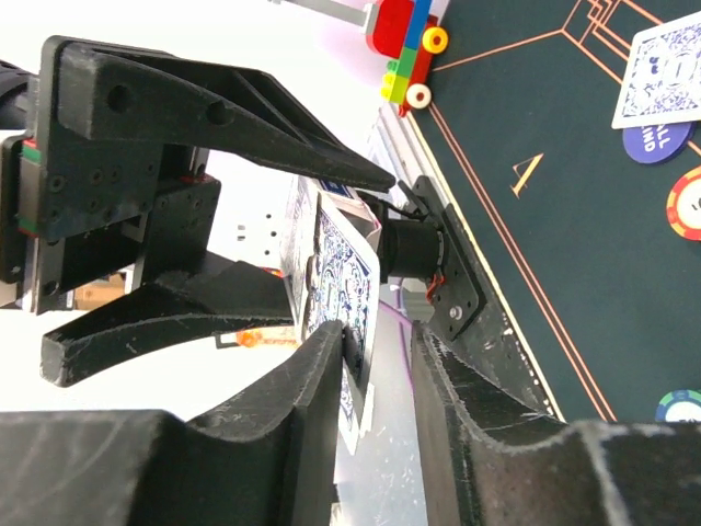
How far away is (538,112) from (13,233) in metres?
0.38

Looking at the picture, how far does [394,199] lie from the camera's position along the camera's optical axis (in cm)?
62.5

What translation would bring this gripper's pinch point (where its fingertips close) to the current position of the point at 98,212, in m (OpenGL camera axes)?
(-0.093, 0.045, -0.019)

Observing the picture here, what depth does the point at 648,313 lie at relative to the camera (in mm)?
285

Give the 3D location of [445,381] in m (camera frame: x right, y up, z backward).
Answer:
(0.018, -0.023, -0.091)

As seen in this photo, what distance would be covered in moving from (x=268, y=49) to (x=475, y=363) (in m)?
0.47

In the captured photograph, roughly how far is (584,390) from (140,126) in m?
0.32

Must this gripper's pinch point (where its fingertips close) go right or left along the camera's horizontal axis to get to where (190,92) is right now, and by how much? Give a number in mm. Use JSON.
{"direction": "left", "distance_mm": 58}

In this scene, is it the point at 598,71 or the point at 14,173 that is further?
the point at 598,71

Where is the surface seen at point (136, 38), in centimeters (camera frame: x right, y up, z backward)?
(-25.7, 27.0, -59.0)

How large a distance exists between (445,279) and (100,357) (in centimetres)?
37.7

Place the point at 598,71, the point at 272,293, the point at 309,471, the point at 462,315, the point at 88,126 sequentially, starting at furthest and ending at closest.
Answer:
the point at 462,315 → the point at 598,71 → the point at 272,293 → the point at 88,126 → the point at 309,471

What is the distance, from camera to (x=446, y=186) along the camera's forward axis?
0.53 meters

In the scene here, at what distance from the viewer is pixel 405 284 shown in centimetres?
58.0

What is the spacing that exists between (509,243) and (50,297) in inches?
13.80

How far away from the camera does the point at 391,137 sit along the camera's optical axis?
26.58 inches

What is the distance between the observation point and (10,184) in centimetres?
14.7

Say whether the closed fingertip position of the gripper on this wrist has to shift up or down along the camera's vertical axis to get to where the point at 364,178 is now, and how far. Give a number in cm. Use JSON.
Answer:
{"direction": "up", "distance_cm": 6.3}

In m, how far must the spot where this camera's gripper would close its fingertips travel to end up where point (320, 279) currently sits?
0.04

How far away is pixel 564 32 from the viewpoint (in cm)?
37.1

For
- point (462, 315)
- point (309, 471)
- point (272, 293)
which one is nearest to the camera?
point (309, 471)

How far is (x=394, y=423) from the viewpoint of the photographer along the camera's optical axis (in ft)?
1.96

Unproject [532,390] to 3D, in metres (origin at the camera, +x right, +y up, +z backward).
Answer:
(0.150, -0.105, -0.378)

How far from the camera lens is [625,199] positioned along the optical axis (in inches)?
12.06

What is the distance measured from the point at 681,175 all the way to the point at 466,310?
23.2 centimetres

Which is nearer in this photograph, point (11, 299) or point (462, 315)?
point (11, 299)

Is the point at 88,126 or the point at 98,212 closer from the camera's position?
the point at 88,126
